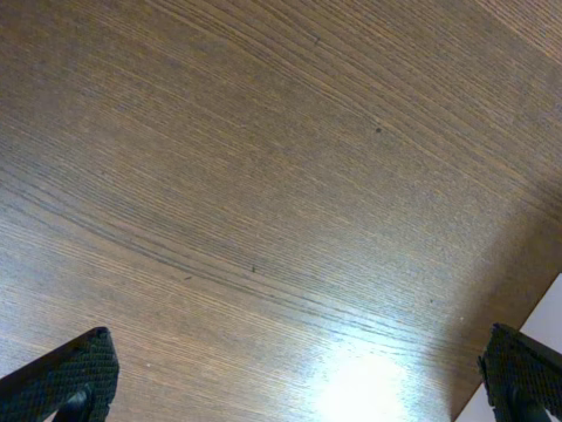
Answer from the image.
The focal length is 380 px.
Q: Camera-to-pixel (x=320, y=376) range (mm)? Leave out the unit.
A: 339
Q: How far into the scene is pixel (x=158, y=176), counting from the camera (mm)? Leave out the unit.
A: 272
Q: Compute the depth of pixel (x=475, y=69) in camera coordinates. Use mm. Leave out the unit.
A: 268
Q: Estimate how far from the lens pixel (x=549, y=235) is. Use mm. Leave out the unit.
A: 315
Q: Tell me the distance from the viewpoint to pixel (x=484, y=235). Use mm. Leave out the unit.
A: 310
